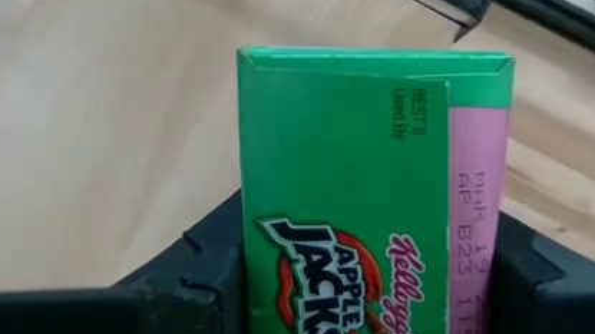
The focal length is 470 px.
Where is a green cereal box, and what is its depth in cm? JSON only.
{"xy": [376, 125], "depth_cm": 6.8}
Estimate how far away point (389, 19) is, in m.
0.237
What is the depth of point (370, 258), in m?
0.069
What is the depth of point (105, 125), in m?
0.229
